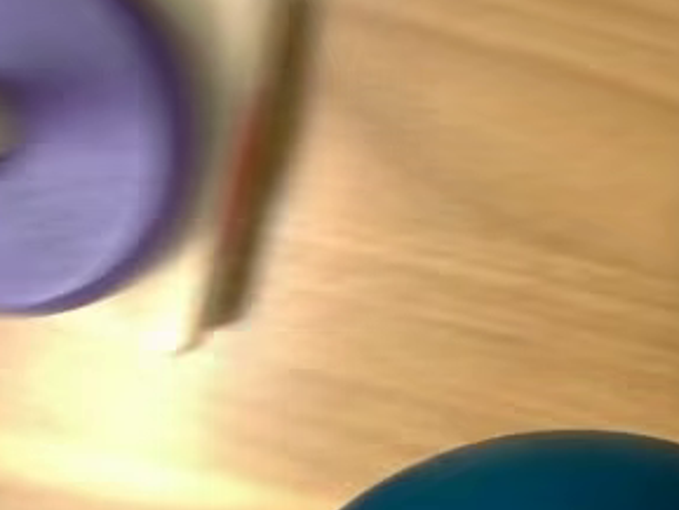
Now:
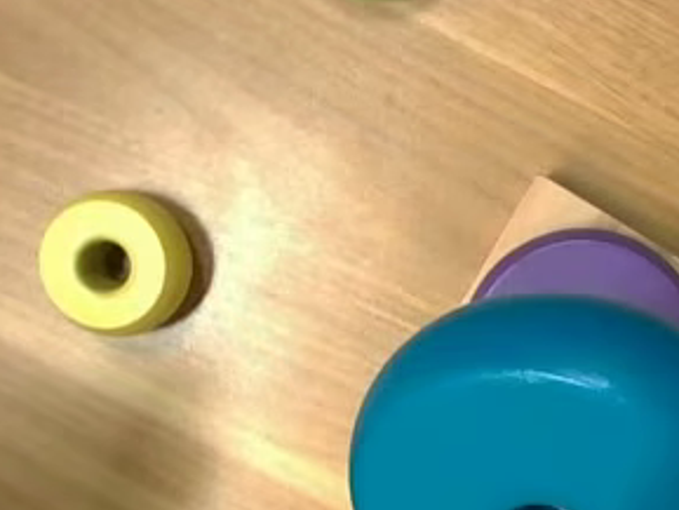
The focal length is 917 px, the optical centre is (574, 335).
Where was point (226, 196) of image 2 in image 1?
out of view
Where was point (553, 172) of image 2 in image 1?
out of view
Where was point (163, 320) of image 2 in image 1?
out of view
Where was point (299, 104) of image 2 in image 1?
out of view
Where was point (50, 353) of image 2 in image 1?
out of view
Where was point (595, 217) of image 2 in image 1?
out of view
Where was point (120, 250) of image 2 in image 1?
out of view
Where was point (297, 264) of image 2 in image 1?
out of view
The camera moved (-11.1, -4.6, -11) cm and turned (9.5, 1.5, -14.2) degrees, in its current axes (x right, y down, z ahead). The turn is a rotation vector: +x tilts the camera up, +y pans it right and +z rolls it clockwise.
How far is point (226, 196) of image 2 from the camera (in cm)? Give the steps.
Match in image 1: out of view, so can't triangulate
Depth by eye ≈ 31.6 cm
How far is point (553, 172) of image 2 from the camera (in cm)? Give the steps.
Match in image 1: out of view, so can't triangulate
Depth by eye ≈ 31.5 cm
